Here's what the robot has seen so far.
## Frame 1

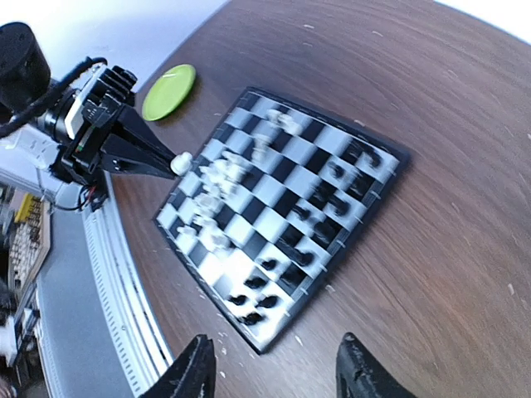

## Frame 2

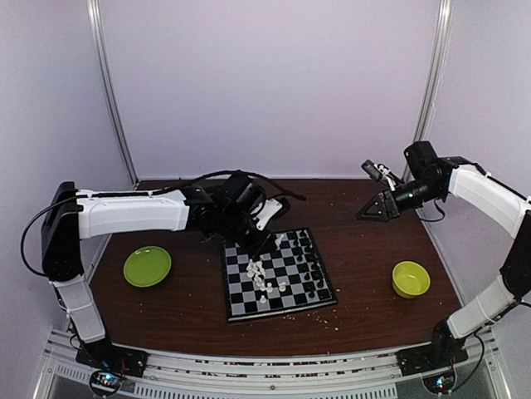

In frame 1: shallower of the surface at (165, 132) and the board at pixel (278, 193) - The board at pixel (278, 193).
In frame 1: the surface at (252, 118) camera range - 0.41 m.
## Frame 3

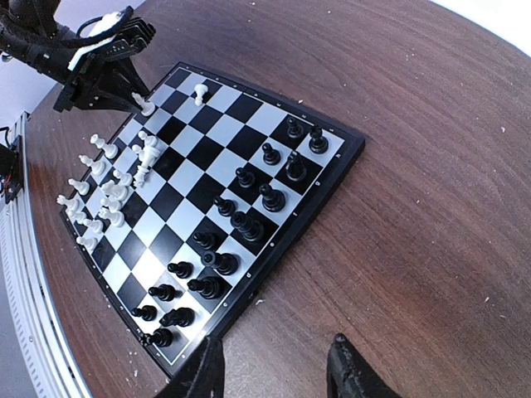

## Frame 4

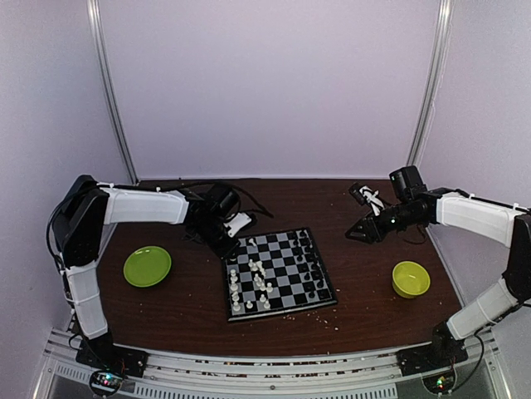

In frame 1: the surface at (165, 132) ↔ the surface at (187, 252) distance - 0.28 m.
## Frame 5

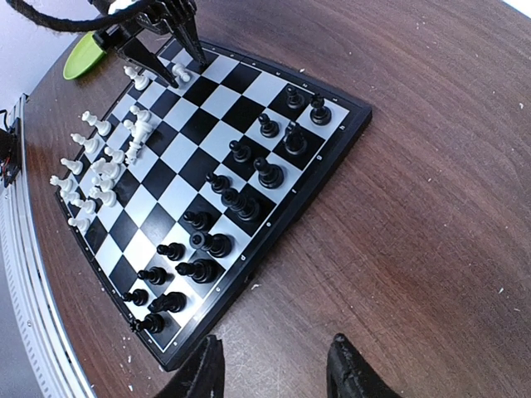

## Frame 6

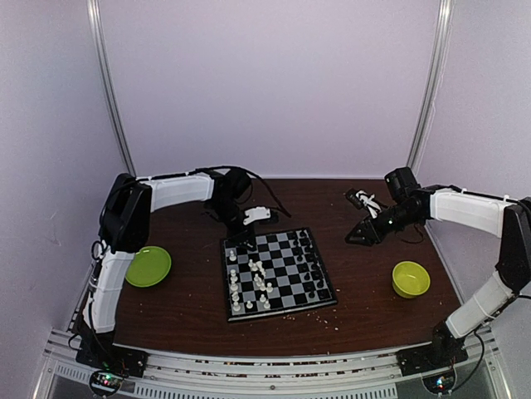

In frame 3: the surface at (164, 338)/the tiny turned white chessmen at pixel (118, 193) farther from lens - The tiny turned white chessmen at pixel (118, 193).
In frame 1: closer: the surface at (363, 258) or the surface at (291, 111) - The surface at (363, 258).
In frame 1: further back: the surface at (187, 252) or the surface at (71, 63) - The surface at (71, 63).
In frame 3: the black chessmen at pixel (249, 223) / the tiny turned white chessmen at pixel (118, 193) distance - 0.17 m.
